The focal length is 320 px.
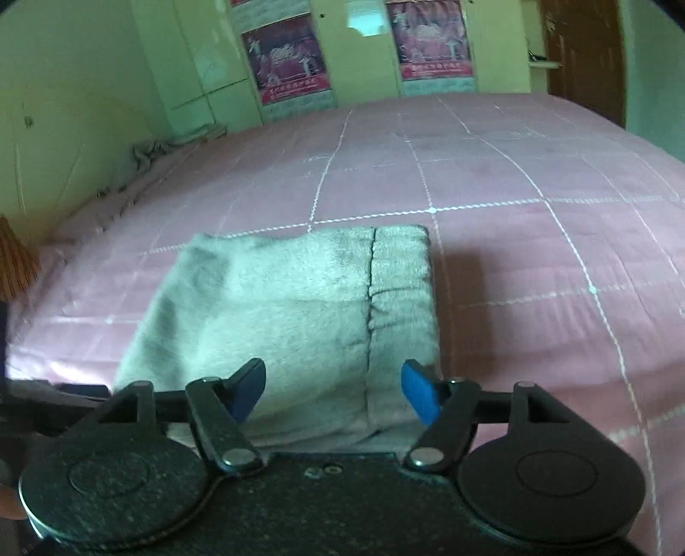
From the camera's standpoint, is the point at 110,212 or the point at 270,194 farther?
the point at 110,212

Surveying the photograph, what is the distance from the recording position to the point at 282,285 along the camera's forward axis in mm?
272

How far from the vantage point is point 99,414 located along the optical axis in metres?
0.06

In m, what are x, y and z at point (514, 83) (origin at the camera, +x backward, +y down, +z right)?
(-1.201, -1.088, 0.929)

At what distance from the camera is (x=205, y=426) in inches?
2.63

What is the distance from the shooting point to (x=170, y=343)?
27.3 cm

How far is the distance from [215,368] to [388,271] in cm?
15.3

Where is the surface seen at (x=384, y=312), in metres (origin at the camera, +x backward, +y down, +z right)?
(-0.198, 0.012, 0.030)

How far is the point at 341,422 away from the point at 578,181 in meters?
0.48

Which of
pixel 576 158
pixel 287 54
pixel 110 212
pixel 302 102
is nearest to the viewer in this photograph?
pixel 576 158

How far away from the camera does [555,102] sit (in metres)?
0.73

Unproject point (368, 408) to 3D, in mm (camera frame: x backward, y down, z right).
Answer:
(-166, 63, 18)

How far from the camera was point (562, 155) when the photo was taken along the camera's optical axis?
1.401ft

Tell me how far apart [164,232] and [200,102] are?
1.39 meters

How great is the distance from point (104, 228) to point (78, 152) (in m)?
0.64

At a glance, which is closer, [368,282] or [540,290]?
[368,282]

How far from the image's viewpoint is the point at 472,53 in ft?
3.75

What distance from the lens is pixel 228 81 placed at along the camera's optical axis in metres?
1.37

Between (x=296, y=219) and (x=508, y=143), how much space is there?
432 millimetres

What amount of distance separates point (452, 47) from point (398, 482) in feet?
5.72

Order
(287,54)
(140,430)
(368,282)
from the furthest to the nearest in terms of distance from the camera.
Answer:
(287,54) → (368,282) → (140,430)

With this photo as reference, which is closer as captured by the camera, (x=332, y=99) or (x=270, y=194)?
(x=270, y=194)

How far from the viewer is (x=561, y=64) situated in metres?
1.28
